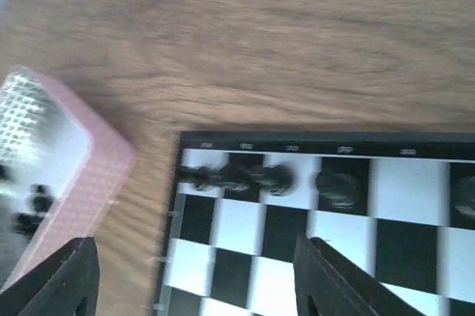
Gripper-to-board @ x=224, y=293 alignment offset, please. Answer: The planar move that aligns the end effector with the board @ x=224, y=293 is 19 millimetres to the right and 123 millimetres down.
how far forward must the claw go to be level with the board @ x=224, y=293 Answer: Measured along the approach axis, the fingertips are short of the board @ x=224, y=293 by 96 millimetres.
